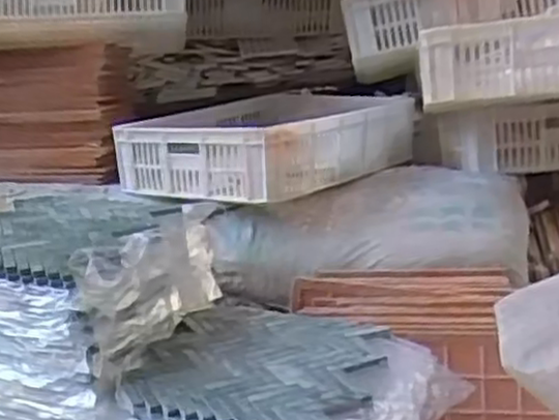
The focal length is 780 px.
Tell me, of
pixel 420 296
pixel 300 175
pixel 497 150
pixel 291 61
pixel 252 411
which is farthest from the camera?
pixel 291 61

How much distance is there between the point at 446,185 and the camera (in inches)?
60.10

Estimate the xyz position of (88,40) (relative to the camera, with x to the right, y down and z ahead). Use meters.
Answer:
(-0.384, -0.342, 1.526)

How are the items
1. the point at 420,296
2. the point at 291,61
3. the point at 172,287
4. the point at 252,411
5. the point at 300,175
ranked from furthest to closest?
the point at 291,61 > the point at 300,175 > the point at 420,296 > the point at 172,287 > the point at 252,411

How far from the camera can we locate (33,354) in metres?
0.791

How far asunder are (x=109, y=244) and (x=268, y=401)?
0.804ft

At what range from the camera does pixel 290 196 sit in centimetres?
143.0

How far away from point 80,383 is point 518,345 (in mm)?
420

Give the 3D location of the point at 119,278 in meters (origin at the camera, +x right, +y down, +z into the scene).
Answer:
(-0.171, 0.074, 0.814)

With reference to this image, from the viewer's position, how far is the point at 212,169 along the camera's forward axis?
1.377m

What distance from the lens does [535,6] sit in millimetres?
1569

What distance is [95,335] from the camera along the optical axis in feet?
2.561

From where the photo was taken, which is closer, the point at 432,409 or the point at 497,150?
the point at 432,409

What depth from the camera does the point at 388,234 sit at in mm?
1365

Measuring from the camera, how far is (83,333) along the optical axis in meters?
0.772

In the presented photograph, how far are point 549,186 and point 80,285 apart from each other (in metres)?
1.293

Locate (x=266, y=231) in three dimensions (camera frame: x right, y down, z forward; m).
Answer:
(-0.025, 0.037, 1.349)

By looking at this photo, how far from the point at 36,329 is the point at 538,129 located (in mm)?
1173

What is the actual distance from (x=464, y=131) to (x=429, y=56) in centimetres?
22.7

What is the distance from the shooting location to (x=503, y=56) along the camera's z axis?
56.62 inches

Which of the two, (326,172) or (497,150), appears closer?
(326,172)

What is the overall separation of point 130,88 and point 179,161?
31.5 centimetres

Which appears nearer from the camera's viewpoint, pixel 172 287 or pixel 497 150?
pixel 172 287
